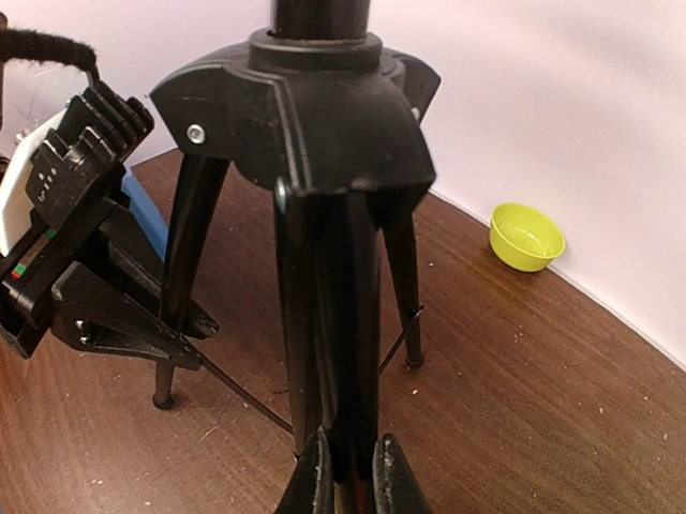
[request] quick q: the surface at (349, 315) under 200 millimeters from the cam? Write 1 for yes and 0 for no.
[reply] 1
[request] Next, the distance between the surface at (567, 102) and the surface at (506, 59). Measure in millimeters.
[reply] About 102 millimeters.
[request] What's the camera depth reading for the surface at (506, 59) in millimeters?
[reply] Looks like 416 millimeters.
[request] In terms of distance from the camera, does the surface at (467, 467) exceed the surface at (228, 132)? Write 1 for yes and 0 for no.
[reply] 1
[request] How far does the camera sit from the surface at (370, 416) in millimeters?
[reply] The camera is 77 millimeters from the surface at (370, 416).
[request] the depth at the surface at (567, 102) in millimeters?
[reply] Depth: 384 millimeters.
